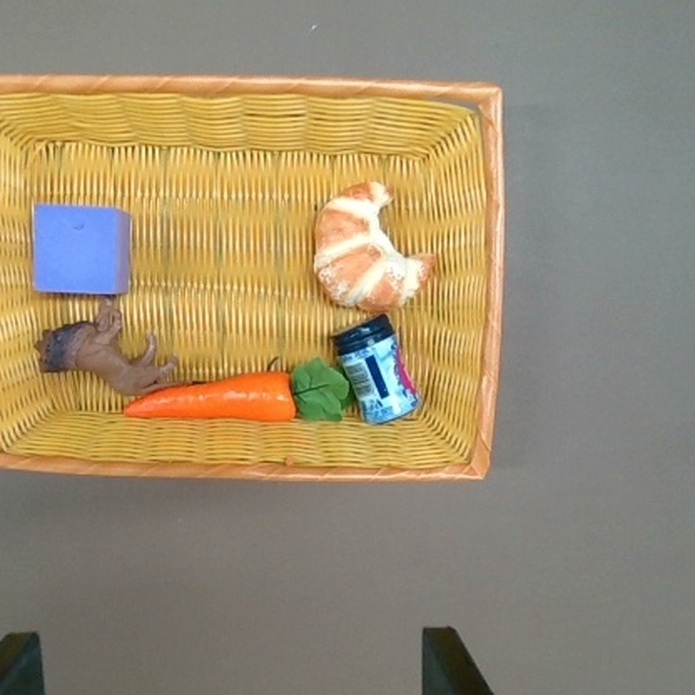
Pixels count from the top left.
Question: With zero at the image's left edge, would a horizontal ruler reading at the carrot seen at (249, 396) exceed one at the small can seen at (368, 350)?
Answer: no

Question: If the small can seen at (368, 350) and the yellow tray seen at (224, 166) were each laid flat in a case, which would need the shorter case, the small can seen at (368, 350) or the yellow tray seen at (224, 166)?
Answer: the small can

Question: The yellow tray seen at (224, 166) lands on which side, right or left, if the image is flipped side-to-side?
Answer: right

Question: If a claw at its widest opening fit the yellow tray seen at (224, 166) with no room to spare, could it pick up the purple cube seen at (79, 241)?
Answer: yes

Question: Looking through the back of a transparency of this image, is the brown toy animal seen at (79, 346) on the right or left of the carrot seen at (249, 396)?
Answer: right

Question: If this image were shown on a transparent display and viewed from its front, is the purple cube seen at (79, 241) to the right or left of the small can seen at (368, 350)?
Answer: left

